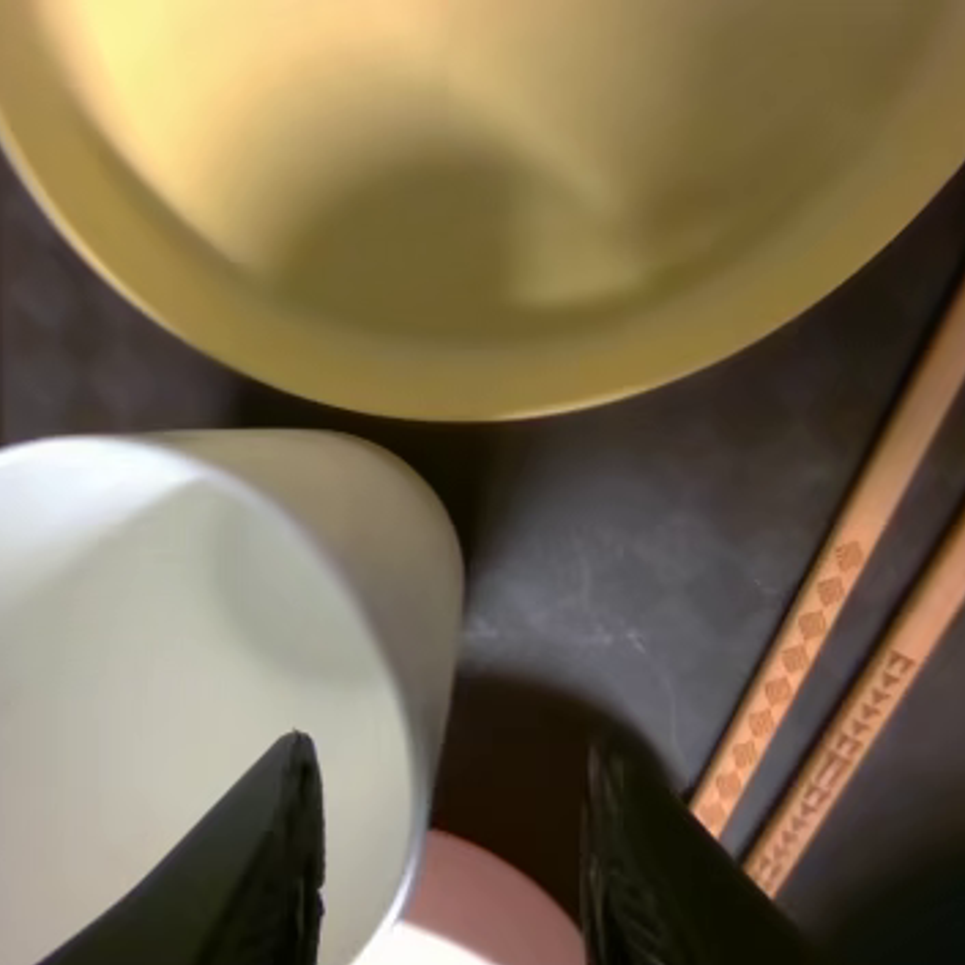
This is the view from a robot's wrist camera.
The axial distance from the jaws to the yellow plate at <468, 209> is 9.8 centimetres.
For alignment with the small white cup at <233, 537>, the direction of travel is left.
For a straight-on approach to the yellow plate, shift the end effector 0.5 centimetres to the right and 5.0 centimetres up.
